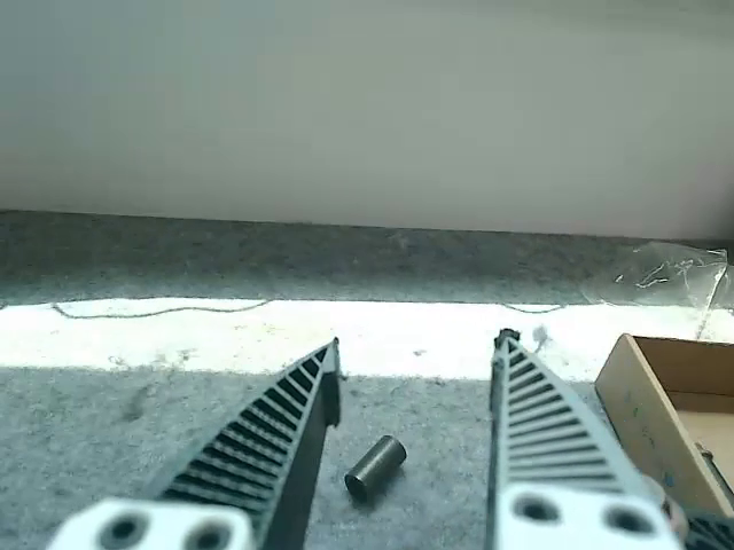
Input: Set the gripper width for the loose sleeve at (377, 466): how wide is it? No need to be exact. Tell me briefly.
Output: Somewhere near 18 mm.
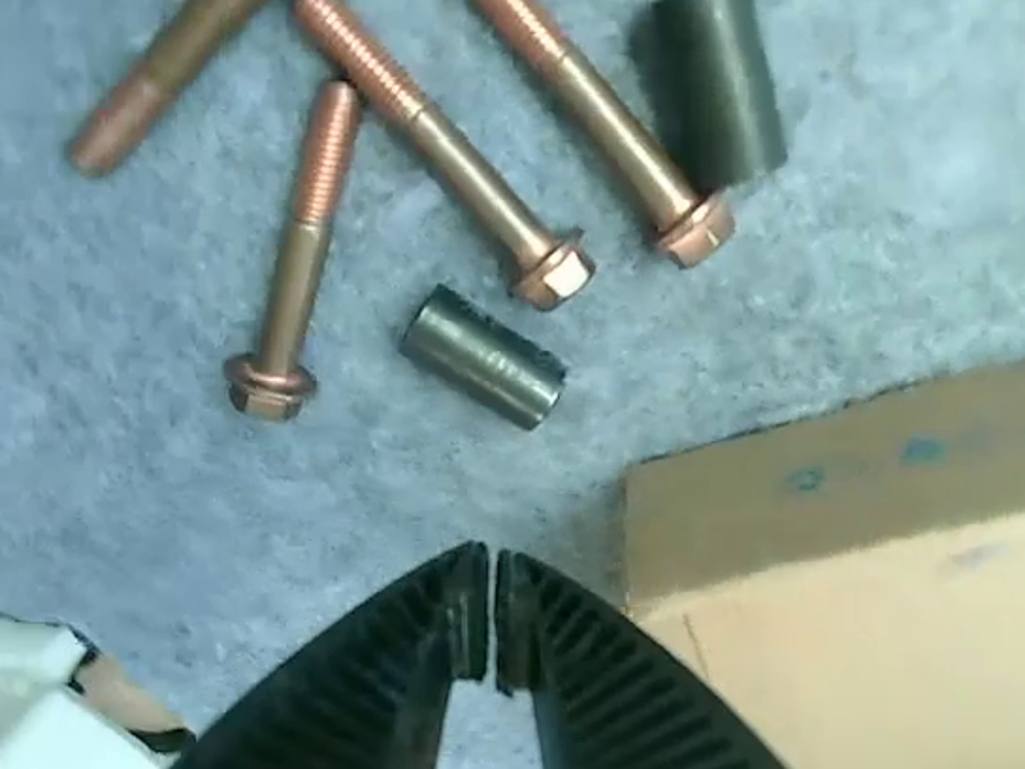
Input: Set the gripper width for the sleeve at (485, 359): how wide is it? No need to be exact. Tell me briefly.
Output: Somewhere near 16 mm.
